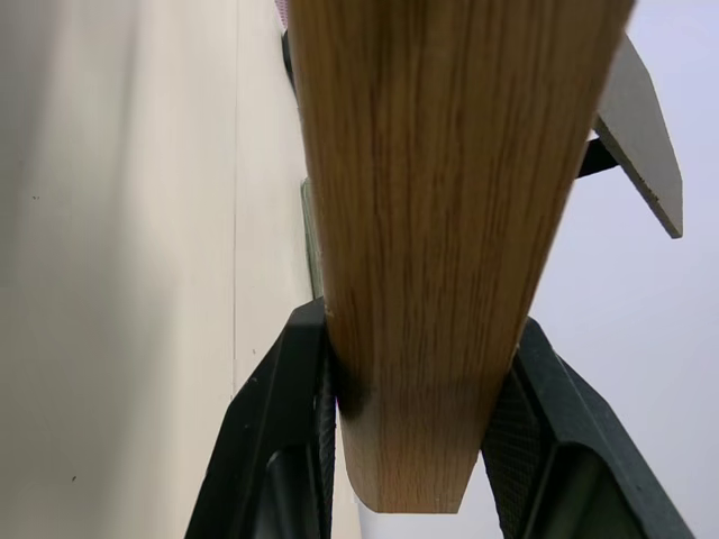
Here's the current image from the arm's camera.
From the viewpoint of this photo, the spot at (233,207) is 13 inches away.
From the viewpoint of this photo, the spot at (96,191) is 7 inches away.
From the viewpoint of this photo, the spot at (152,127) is 9 inches away.
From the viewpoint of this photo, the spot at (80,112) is 7 inches away.
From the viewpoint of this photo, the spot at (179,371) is 8 inches away.
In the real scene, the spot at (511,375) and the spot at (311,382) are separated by 1 inch, point to point.
